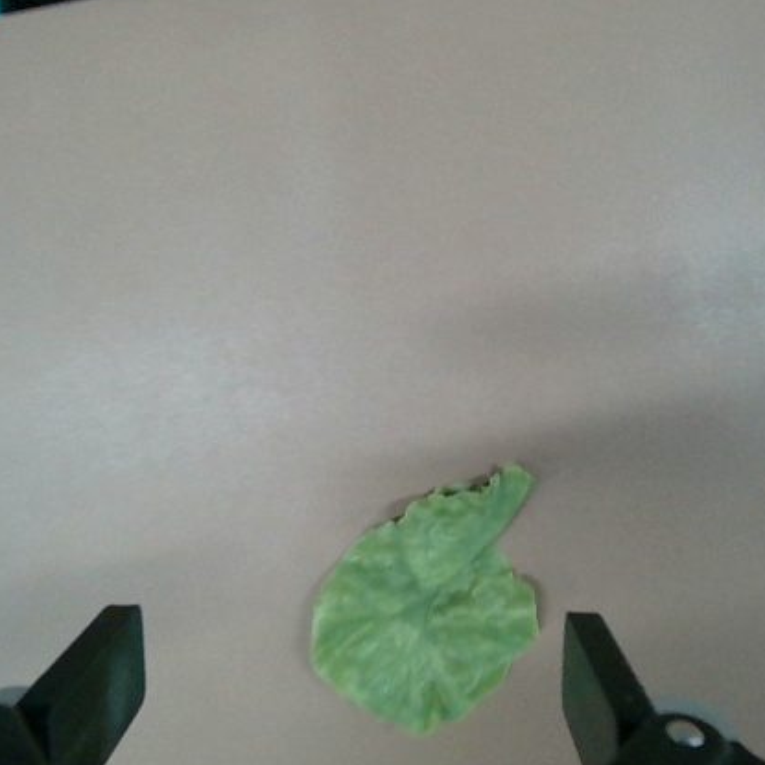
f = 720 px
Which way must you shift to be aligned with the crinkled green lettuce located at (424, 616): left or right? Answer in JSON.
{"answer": "right"}
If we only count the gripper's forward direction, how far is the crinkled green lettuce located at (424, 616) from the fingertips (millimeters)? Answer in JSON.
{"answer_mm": 197}
